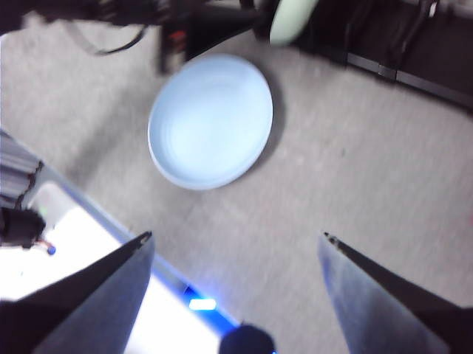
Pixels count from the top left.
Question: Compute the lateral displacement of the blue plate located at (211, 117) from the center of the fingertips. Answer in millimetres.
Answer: 47 mm to the left

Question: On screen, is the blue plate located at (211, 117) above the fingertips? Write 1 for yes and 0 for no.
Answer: 1

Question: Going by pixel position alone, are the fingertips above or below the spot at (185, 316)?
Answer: above

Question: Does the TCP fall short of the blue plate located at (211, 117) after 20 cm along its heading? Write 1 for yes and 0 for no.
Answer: 1

